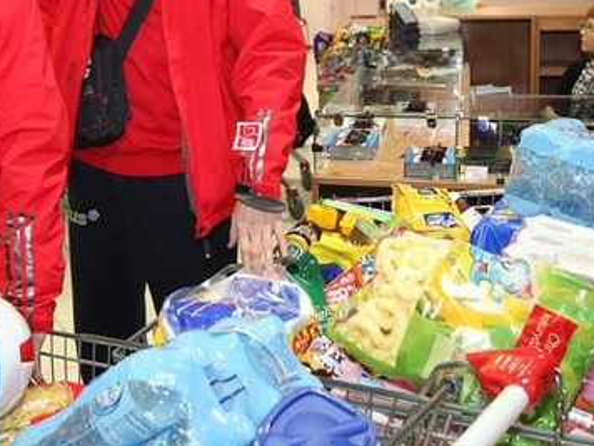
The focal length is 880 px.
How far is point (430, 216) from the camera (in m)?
2.080
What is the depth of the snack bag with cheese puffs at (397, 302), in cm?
155.4
